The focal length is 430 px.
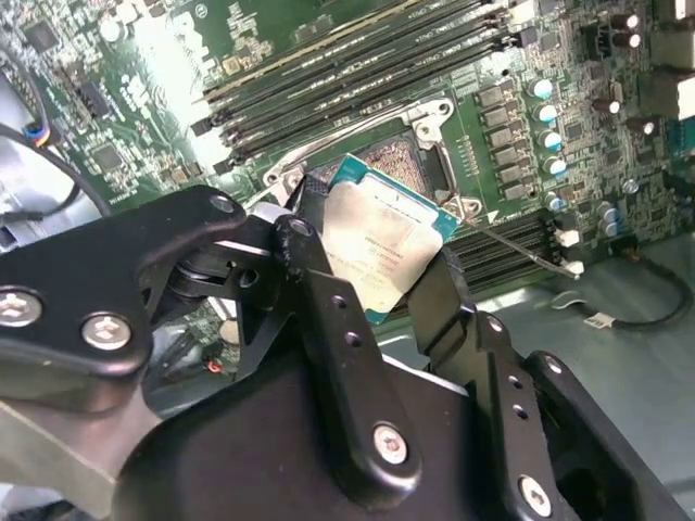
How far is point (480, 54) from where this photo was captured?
0.654ft

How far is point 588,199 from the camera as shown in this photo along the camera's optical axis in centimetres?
23.6

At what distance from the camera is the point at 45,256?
0.07m

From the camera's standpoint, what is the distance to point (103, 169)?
0.748 feet

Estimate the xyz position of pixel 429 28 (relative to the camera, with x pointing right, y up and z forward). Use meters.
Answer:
(0.038, 0.104, 0.195)

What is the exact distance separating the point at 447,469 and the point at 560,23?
0.20m

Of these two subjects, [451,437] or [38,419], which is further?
[451,437]

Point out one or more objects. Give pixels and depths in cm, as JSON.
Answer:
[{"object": "socket", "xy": [396, 163], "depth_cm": 22.2}]

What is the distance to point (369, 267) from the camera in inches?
5.96

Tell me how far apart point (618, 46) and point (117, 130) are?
0.24 m

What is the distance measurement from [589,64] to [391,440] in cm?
21.4

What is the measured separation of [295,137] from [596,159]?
0.16m

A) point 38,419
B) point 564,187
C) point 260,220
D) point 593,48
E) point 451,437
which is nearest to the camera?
point 38,419

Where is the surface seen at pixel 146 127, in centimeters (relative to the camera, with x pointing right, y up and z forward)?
(-10.2, 6.6, 21.8)

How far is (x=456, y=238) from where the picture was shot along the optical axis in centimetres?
24.8

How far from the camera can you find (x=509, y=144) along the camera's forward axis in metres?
0.22

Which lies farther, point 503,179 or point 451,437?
point 503,179

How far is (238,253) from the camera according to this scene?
10.4 cm
